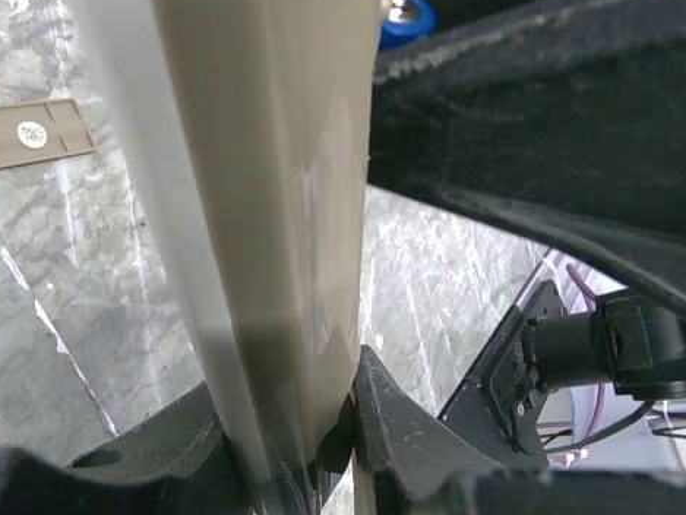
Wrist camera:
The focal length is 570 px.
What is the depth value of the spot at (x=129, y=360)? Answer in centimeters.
23.6

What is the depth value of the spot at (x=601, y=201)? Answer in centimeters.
6.2

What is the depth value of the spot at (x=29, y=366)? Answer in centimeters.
20.7

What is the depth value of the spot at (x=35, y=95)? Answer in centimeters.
23.6

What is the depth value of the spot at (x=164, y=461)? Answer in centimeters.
7.3

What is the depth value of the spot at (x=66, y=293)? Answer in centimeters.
22.4

